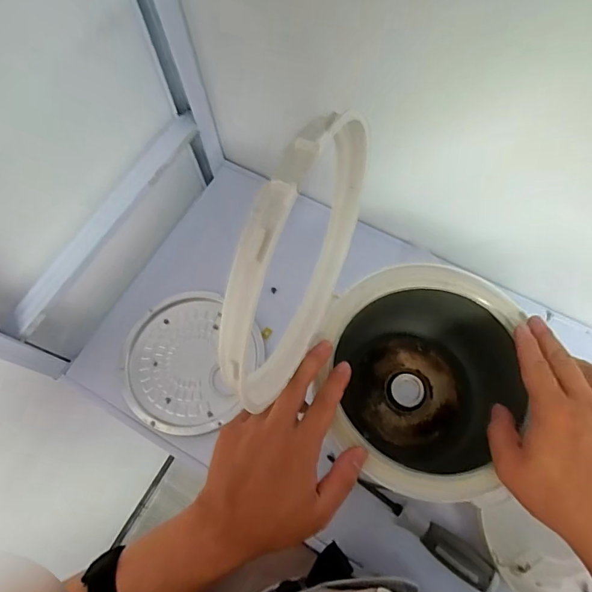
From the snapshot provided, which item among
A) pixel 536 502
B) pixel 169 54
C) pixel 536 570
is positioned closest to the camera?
pixel 536 502

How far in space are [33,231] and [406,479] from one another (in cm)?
48.3

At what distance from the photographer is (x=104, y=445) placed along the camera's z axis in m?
0.843

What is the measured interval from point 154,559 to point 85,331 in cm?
36.4

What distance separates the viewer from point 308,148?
0.662 feet

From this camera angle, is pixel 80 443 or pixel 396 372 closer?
pixel 396 372

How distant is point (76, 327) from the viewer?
578mm

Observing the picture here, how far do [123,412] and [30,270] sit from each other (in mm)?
205

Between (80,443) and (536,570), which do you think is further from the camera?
(80,443)

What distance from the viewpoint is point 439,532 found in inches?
18.32

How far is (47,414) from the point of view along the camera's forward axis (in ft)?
2.396

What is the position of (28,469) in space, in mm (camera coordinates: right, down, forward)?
(-444, 288, 719)

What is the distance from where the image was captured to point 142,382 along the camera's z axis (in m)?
0.557

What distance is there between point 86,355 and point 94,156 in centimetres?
26.4

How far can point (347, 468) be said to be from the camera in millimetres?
334

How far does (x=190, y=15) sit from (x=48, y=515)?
820 millimetres

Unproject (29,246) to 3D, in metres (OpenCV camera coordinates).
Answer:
(-0.315, -0.058, 0.512)

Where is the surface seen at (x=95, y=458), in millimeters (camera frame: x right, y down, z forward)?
(-385, 312, 831)

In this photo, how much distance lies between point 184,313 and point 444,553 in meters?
0.417

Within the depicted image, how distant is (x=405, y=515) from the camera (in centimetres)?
46.9

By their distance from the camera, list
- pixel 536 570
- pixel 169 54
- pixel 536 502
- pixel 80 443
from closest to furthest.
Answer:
pixel 536 502 < pixel 536 570 < pixel 169 54 < pixel 80 443

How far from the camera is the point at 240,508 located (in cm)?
31.5

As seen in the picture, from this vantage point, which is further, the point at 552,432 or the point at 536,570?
the point at 536,570
